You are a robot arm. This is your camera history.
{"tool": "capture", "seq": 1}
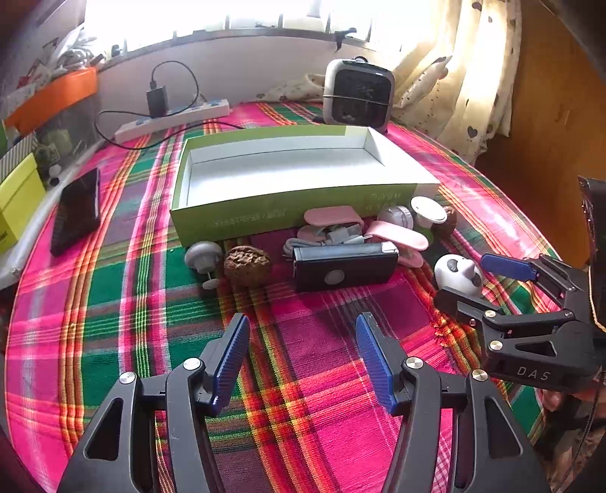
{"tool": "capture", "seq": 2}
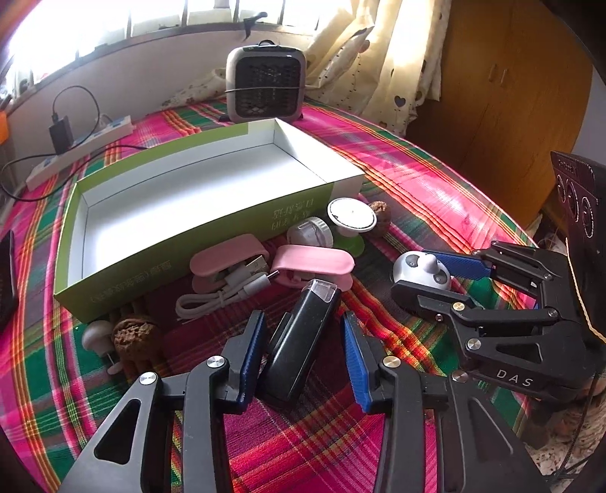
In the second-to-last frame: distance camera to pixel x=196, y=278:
146mm.
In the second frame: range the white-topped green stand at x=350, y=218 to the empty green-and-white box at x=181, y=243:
103mm.
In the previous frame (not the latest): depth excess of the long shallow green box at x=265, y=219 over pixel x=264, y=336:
41mm.
